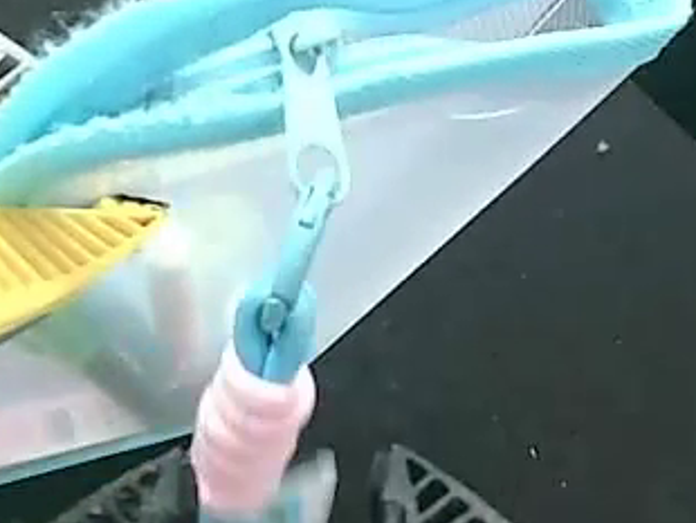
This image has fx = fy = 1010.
Input: Say which is nearer to the lens: the zipper slider at (x=310, y=115) or the spot at (x=596, y=245).
Output: the zipper slider at (x=310, y=115)
Input: What's the z-distance of the spot at (x=380, y=88) from the camera?
Output: 0.155 metres
Input: How much distance lies between the spot at (x=593, y=241) and the zipper slider at (x=310, y=115), point to point?
Output: 0.314 metres
Input: Any idea how far the spot at (x=596, y=245) is from the spot at (x=690, y=515)?
Output: 0.123 metres
